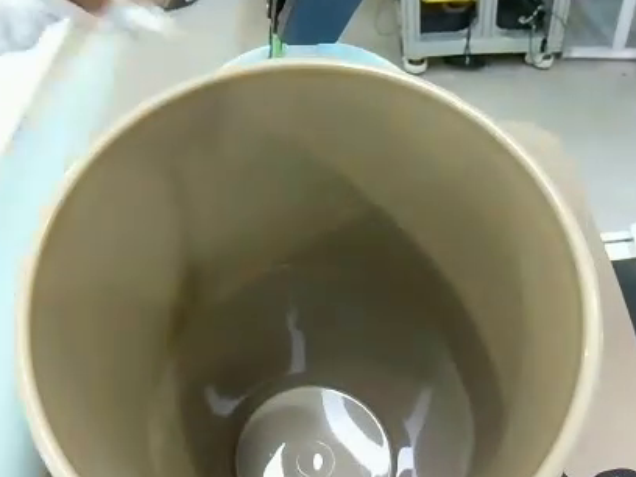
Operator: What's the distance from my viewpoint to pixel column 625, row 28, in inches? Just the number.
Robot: 75.7
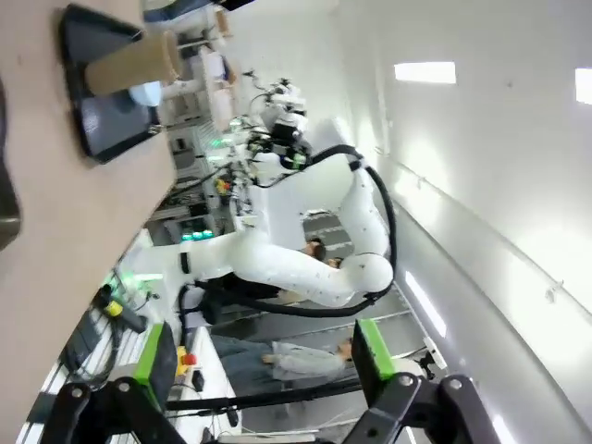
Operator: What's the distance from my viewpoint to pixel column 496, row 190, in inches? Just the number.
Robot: 95.7
